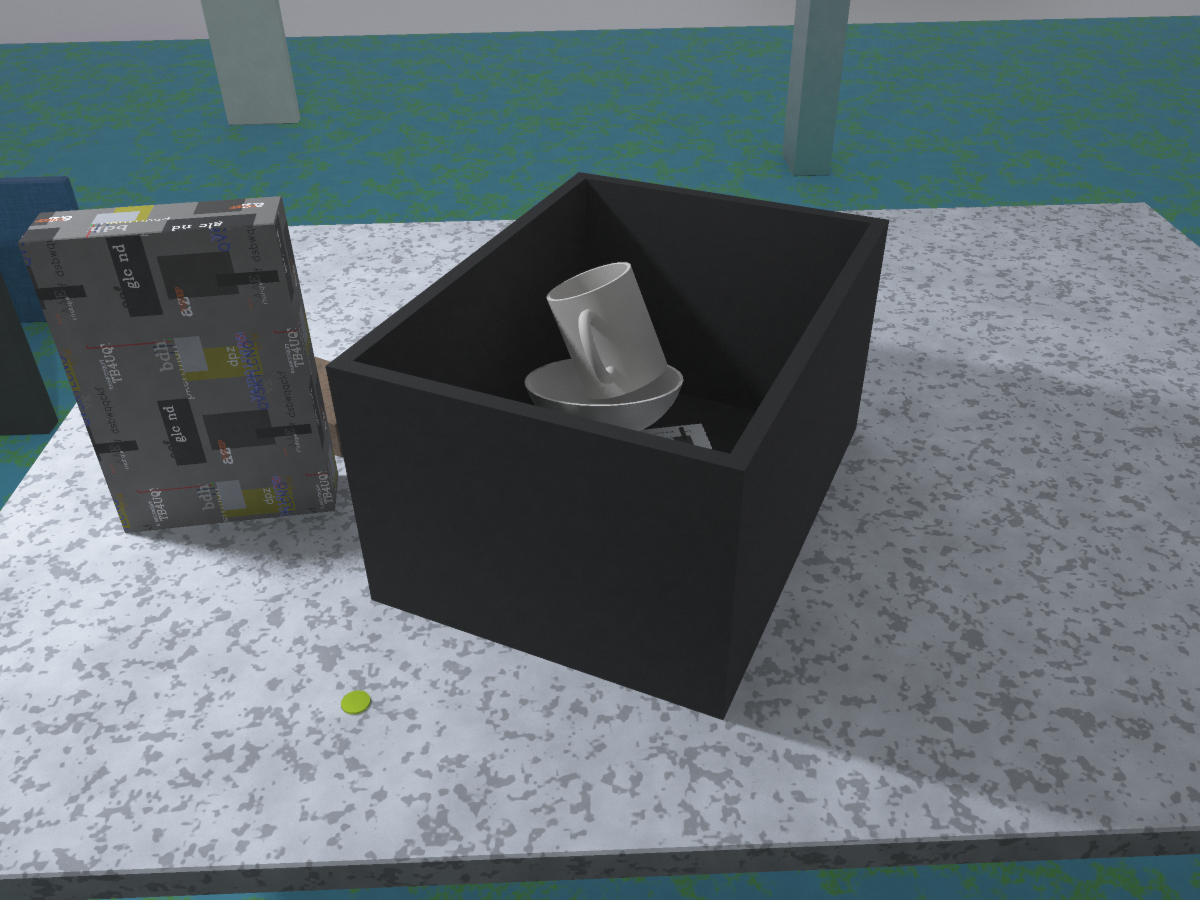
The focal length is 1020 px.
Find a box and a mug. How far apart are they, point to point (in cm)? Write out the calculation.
Box: at (188, 358), depth ≈ 81.4 cm
Mug: at (607, 331), depth ≈ 84.6 cm
Offset across the image ≈ 33.5 cm
Depth offset = 84.6 − 81.4 = 3.2 cm
Straight-line distance = √(offset across the image² + depth offset²) = √(33.5² + 3.2²) = 33.7 cm
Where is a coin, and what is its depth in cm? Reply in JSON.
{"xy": [355, 702], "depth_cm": 73.9}
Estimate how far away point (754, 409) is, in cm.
104.1
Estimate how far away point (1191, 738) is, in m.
0.70
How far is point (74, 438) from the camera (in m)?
1.02
